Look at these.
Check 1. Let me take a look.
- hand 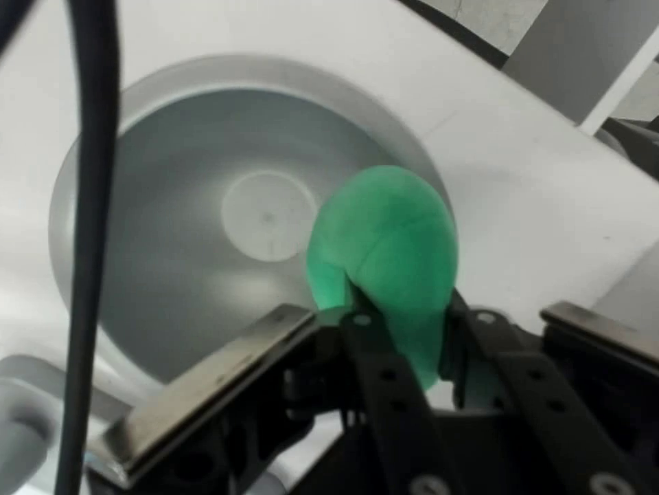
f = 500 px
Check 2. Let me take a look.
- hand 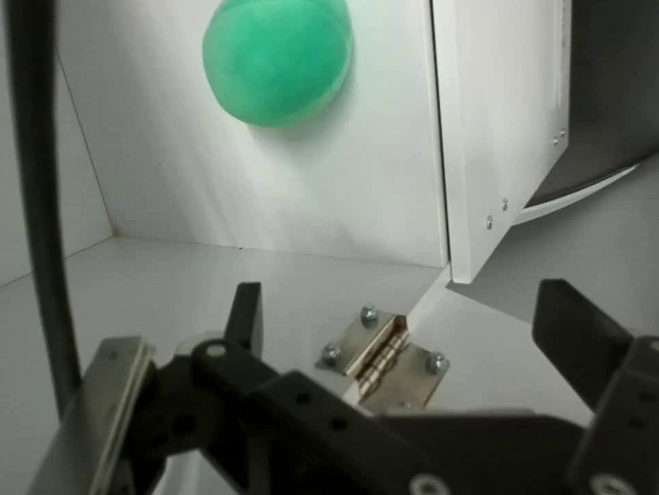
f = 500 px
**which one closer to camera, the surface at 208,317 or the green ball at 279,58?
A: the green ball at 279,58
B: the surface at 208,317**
A

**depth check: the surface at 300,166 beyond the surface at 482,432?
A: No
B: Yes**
B

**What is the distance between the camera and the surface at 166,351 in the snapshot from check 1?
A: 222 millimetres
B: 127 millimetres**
A

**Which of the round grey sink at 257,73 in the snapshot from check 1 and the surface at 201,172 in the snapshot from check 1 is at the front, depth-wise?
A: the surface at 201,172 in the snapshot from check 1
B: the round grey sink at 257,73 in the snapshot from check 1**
B

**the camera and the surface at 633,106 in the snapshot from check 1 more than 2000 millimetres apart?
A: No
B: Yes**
A

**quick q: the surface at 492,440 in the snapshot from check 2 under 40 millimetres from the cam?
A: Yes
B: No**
B

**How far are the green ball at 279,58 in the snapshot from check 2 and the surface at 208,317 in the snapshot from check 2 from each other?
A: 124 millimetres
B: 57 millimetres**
A

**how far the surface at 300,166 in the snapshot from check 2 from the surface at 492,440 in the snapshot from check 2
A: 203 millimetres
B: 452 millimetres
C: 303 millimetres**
A

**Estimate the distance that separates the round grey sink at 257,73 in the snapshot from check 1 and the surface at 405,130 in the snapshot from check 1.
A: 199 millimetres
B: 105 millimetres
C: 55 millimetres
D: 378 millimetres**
C

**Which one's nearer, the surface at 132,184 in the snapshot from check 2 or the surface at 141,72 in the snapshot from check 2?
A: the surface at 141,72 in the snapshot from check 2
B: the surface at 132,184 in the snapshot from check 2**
A

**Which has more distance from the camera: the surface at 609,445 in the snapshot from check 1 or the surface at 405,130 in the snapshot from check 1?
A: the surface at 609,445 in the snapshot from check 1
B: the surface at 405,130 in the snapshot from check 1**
B

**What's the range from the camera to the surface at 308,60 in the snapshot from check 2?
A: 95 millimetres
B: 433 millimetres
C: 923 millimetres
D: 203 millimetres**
D

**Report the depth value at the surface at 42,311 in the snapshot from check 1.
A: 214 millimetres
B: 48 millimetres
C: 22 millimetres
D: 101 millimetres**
A

